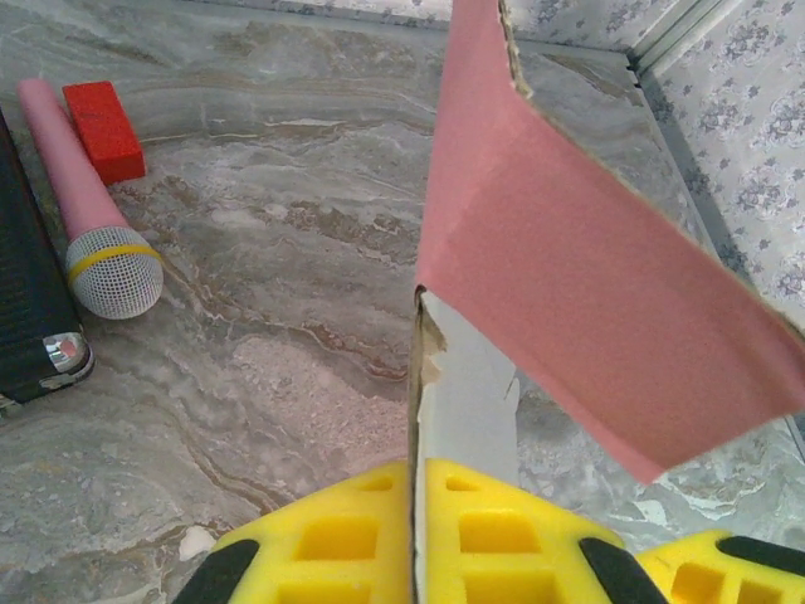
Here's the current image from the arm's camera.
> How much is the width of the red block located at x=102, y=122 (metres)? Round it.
0.03
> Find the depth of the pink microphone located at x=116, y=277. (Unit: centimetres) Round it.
28
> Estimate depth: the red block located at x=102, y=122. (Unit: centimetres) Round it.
32
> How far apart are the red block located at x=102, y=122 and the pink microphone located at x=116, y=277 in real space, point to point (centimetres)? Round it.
12
